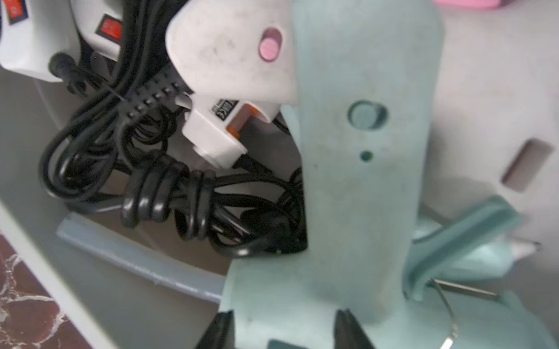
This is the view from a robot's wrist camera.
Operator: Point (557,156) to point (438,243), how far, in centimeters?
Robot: ~4.6 centimeters
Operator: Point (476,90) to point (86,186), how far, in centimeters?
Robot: ~15.3 centimeters
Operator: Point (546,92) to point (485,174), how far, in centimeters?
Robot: ~2.8 centimeters
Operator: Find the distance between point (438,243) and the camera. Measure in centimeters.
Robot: ~9.7 centimeters
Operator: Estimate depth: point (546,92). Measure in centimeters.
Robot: ~8.4 centimeters
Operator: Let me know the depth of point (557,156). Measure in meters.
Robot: ~0.090 meters
